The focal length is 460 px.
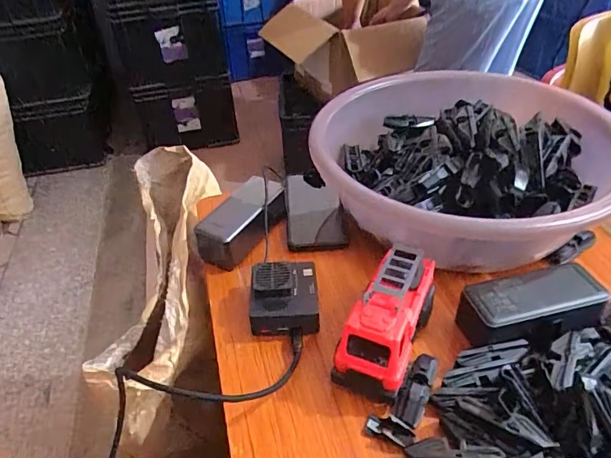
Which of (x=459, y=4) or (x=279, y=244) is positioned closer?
(x=279, y=244)

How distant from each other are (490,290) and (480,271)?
0.07 meters

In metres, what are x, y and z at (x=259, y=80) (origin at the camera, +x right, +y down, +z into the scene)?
(-0.276, -0.878, 2.707)

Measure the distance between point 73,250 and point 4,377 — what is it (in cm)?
55.0

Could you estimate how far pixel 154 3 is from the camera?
5.983 ft

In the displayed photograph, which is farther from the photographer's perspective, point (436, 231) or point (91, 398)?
point (91, 398)

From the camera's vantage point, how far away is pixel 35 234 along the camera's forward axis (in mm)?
1757

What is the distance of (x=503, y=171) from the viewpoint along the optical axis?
0.50 m

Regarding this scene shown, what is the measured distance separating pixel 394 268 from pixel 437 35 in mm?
1050

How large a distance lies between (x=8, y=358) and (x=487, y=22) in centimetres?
161.1

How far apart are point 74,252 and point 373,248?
1455mm

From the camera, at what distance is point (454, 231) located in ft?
1.43

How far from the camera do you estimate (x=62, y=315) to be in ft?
4.75

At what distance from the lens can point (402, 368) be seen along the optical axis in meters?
0.40

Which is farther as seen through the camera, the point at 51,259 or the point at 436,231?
the point at 51,259

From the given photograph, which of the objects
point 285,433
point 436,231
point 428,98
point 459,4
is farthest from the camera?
point 459,4

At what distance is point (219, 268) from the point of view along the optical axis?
563 mm

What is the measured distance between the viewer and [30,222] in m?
1.83

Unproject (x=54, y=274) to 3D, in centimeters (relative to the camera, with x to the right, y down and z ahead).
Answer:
(-89.5, 16.1, 160.6)

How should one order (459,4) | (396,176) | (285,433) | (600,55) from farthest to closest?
1. (459,4)
2. (600,55)
3. (396,176)
4. (285,433)

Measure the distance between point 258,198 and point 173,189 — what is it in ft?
0.96

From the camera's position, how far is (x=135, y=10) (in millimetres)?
1776

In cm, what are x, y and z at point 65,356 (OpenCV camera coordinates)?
(-68.9, 36.6, 129.1)
